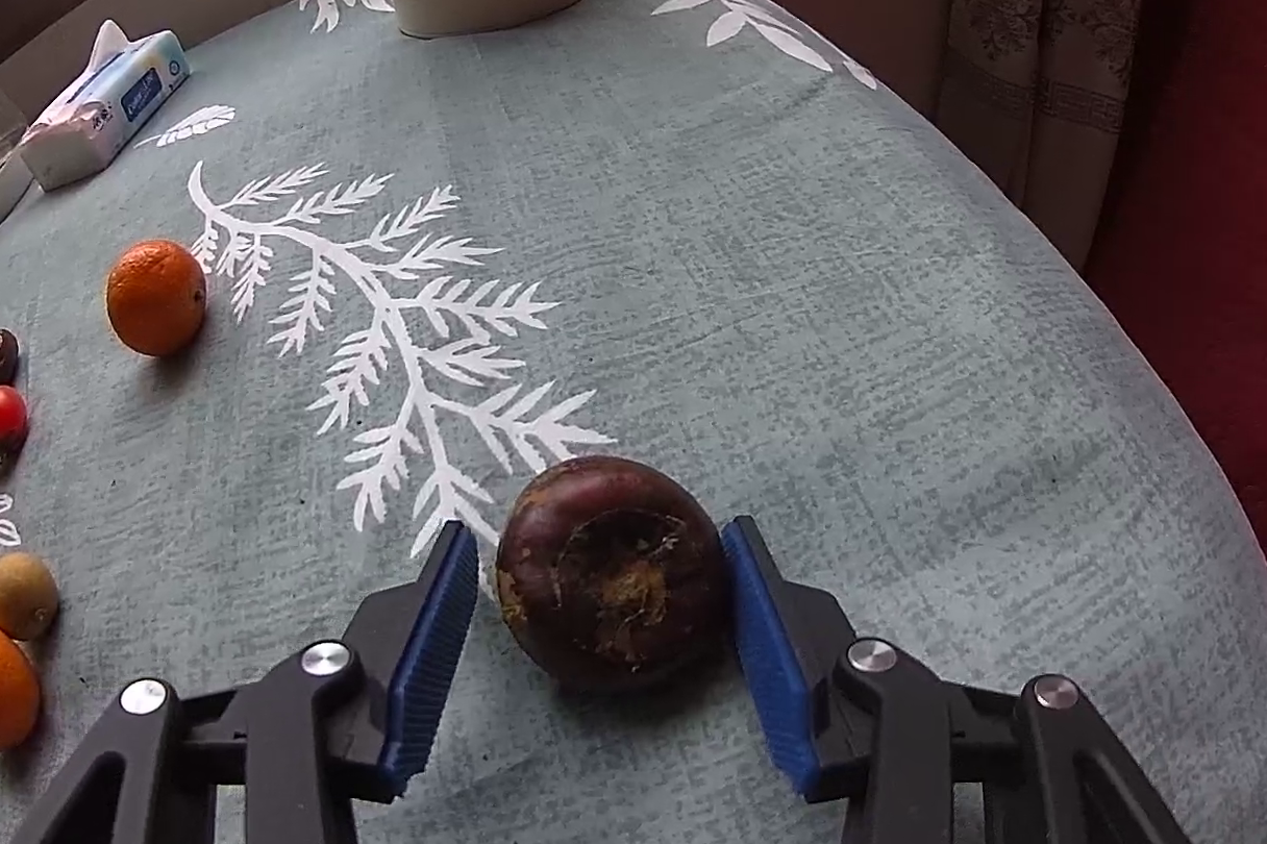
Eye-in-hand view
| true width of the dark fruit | 0.040m |
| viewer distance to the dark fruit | 0.102m |
